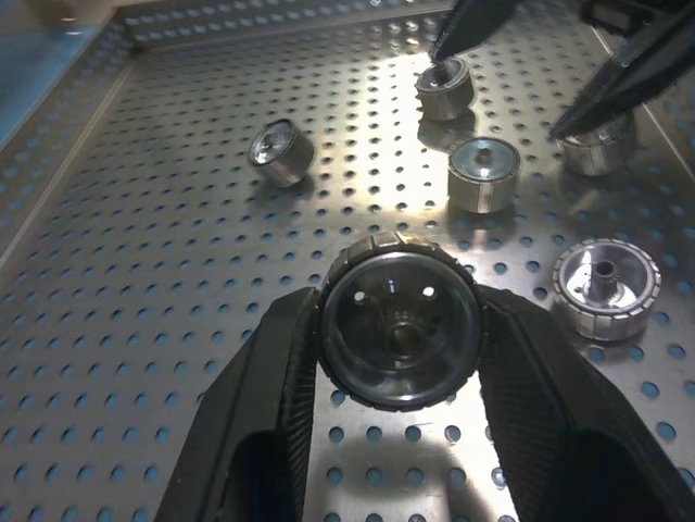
Question: farther from camera: pixel x=643, y=133 or pixel x=543, y=322?
Answer: pixel x=643, y=133

Question: Depth reading at the metal rollers at x=400, y=333 in millimeters? Roughly is fine. Number only.
Answer: 93

Question: Compute the depth of pixel x=22, y=477 in camera coordinates. In millimeters, please. Roughly is fine. Number only.
Answer: 180

Question: Estimate the distance between the camera and pixel x=417, y=70. In millimeters, please. Roughly is fine. Number only.
Answer: 324

